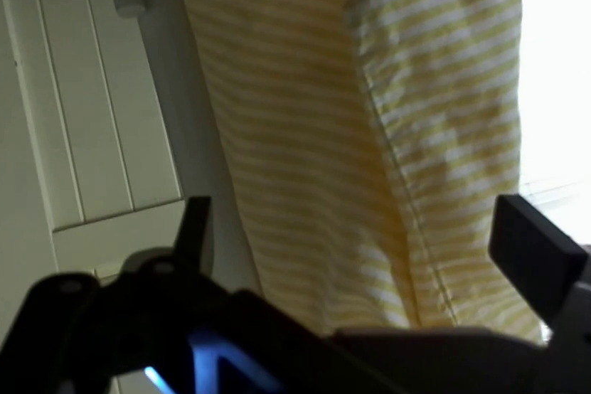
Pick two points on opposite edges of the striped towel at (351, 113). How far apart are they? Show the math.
True size ≈ 13.5 cm
Edges: (216, 119), (516, 107)
Size in pixels = √((516 − 216)² + (119 − 107)²) = 300 px
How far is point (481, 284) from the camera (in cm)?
22.1
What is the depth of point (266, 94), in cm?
24.4
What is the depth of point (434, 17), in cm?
20.2
